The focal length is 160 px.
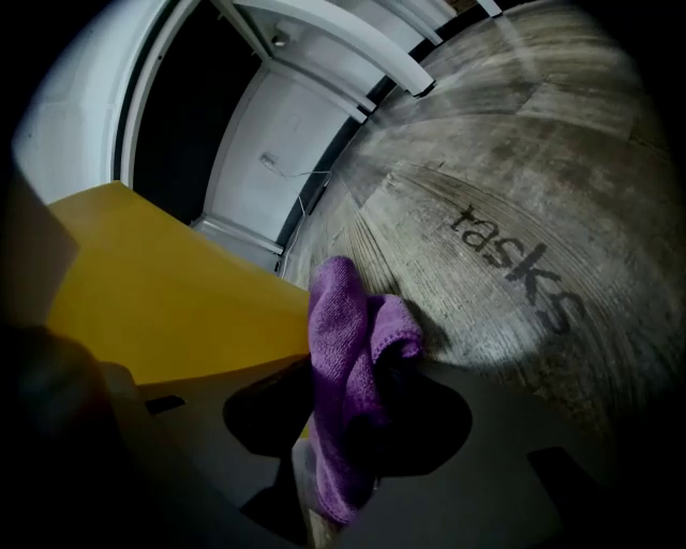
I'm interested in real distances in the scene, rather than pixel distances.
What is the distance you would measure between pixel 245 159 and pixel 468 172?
122.1 cm

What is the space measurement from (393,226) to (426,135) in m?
0.165

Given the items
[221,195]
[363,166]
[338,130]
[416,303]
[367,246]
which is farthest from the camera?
[221,195]

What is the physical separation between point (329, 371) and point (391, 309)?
0.168 feet

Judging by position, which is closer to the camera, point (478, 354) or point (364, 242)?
point (478, 354)

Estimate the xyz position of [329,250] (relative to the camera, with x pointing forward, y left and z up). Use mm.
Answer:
(318, 37, 53)

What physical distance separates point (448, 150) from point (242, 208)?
1.293 meters

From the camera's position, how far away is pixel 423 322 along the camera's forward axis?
101 millimetres

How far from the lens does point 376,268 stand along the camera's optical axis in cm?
16.8

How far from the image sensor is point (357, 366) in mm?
82

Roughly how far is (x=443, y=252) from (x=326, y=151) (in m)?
1.091

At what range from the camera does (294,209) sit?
108.6 cm

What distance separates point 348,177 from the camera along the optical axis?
43.8 cm

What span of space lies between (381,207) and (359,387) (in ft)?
0.677

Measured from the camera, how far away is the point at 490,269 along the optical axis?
0.246 ft

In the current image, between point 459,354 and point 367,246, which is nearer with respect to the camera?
point 459,354

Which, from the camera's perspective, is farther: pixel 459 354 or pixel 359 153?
pixel 359 153

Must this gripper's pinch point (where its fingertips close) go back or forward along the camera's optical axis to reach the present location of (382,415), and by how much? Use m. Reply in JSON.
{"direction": "back", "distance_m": 0.038}

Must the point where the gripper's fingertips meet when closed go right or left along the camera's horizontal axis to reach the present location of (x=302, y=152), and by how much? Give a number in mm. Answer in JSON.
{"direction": "left", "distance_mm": 277}

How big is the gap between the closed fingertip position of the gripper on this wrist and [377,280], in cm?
8.1

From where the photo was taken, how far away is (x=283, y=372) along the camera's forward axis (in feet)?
0.221

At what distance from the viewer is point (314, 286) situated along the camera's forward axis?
0.108 metres

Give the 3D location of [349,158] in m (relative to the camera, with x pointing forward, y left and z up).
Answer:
(0.580, -0.007, 0.490)

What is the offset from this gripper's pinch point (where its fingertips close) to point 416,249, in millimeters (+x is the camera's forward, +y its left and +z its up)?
(24, -65, 76)

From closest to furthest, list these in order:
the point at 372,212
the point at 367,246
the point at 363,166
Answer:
the point at 367,246 < the point at 372,212 < the point at 363,166

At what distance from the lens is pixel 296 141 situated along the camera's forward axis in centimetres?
79.3

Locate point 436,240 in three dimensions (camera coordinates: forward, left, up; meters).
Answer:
(0.115, -0.069, 0.028)
